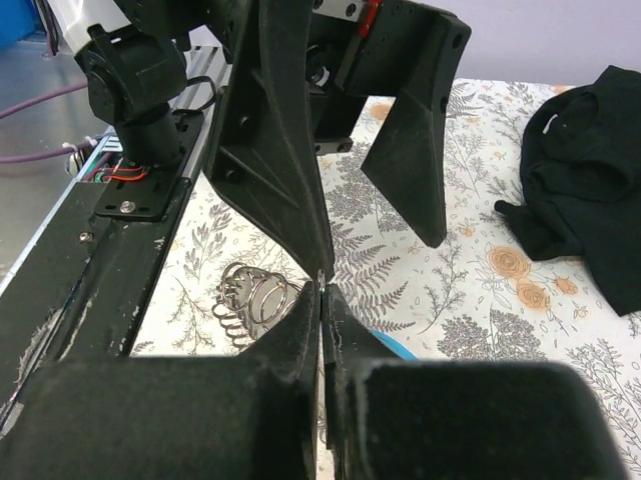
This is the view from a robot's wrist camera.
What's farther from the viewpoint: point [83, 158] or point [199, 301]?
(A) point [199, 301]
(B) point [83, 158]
(B) point [83, 158]
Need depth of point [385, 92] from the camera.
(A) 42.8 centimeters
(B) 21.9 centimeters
(B) 21.9 centimeters
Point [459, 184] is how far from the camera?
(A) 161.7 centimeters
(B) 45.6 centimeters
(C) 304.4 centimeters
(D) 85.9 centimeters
(B) 45.6 centimeters
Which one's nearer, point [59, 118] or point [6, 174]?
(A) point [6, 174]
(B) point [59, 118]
(A) point [6, 174]
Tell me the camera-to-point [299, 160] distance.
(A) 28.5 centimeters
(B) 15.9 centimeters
(B) 15.9 centimeters
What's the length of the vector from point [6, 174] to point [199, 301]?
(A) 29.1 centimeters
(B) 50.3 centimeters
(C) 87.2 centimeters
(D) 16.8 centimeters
(A) 29.1 centimeters
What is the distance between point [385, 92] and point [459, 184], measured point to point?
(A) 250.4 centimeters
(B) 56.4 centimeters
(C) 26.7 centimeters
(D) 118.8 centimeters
(C) 26.7 centimeters
